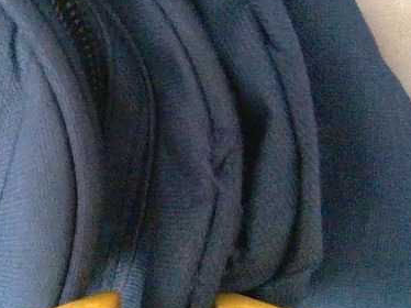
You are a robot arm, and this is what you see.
[request] How far into the scene is the surface at [408, 214], counting from the camera?
[reply] 4.2 in.
[request] dist the zipper at [70, 30] to the surface at [200, 194]?
[reply] 1.8 in.
[request] How much distance separates the camera from the zipper at [70, 30]?
[reply] 3.5 in.
